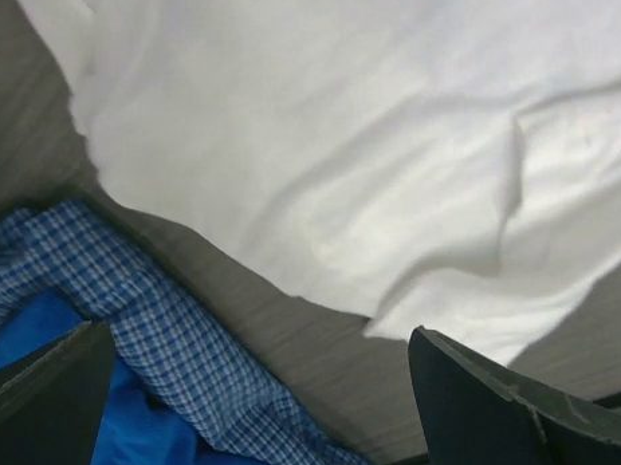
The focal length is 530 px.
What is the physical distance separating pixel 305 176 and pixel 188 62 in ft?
0.22

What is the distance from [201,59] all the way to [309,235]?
9.2cm

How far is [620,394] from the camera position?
0.957ft

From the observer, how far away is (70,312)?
226 millimetres

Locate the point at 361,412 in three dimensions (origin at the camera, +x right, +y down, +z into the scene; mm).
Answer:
(32, 113, 328)

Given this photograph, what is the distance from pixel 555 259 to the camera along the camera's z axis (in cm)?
22.3

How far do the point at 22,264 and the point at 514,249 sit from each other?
0.22 metres

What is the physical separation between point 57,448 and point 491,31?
0.19m

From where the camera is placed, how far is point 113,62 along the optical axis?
0.21 meters

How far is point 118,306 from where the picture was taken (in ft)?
0.80

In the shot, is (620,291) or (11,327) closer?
(11,327)

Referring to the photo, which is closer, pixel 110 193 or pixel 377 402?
pixel 110 193

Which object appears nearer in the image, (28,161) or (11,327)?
(11,327)

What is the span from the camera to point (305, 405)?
33.2 centimetres

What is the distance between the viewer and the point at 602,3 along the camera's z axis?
0.18m

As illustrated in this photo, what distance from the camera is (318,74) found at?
0.683ft

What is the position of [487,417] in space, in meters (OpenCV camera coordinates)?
(0.032, 0.034, 0.096)
